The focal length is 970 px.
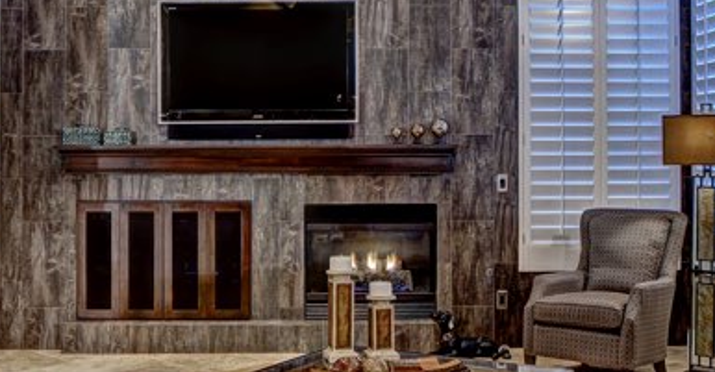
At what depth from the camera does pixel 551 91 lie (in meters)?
6.05

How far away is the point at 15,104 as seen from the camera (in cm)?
586

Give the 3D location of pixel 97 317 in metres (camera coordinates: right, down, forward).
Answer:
(-1.59, 0.80, 5.88)

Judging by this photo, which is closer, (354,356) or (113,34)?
(354,356)

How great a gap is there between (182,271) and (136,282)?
11.4 inches

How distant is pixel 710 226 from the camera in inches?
202

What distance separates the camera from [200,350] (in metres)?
5.83

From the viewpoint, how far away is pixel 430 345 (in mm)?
5865

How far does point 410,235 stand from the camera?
6.08 m

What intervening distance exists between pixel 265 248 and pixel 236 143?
672mm

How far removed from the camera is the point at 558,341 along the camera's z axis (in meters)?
5.12

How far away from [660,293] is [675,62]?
1.67 meters

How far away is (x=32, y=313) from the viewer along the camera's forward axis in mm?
5921

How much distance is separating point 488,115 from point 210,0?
1859mm

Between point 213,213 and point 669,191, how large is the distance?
2.82 m

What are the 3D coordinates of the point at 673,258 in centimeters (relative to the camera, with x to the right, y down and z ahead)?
(170, 38, 538)

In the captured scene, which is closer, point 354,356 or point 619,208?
point 354,356

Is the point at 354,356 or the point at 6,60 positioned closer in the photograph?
the point at 354,356

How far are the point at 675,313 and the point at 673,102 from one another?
1303mm

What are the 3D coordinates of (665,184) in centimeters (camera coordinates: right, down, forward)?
(190, -2, 614)

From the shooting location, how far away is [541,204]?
19.9 feet
